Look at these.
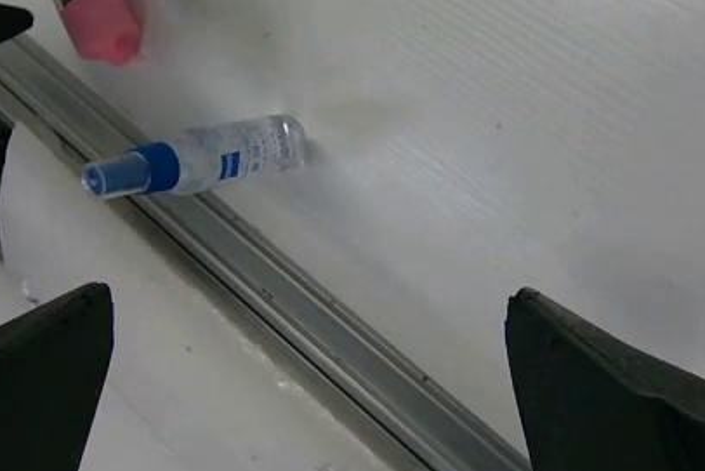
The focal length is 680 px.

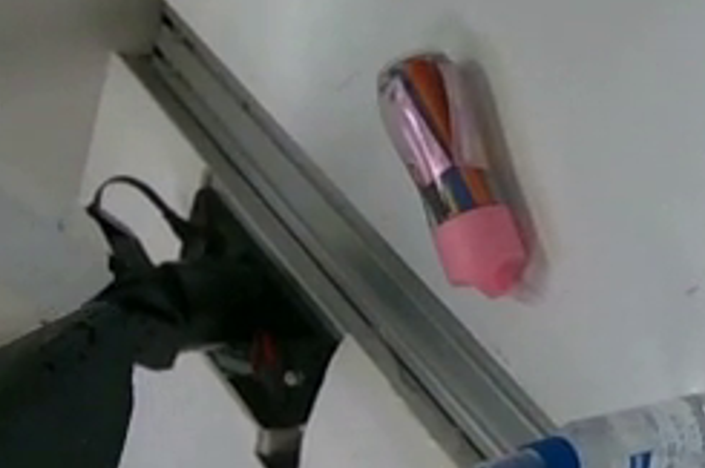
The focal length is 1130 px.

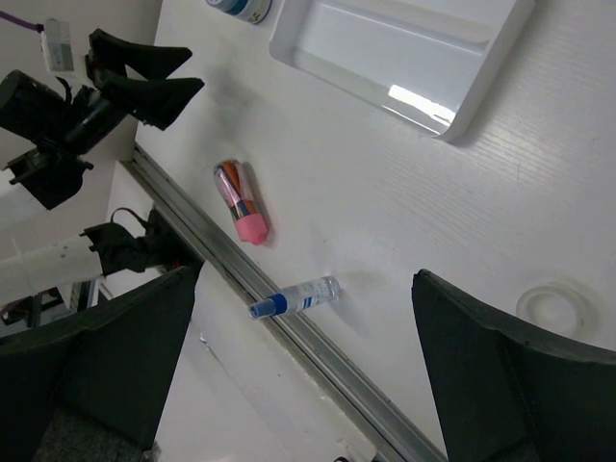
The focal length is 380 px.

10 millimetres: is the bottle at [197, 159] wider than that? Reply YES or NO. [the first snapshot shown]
YES

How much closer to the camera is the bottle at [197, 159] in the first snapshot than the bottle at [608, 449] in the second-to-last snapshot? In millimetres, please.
118 millimetres

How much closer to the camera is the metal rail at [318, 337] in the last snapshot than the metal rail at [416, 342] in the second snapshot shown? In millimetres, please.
141 millimetres

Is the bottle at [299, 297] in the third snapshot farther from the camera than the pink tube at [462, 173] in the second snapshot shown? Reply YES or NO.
NO

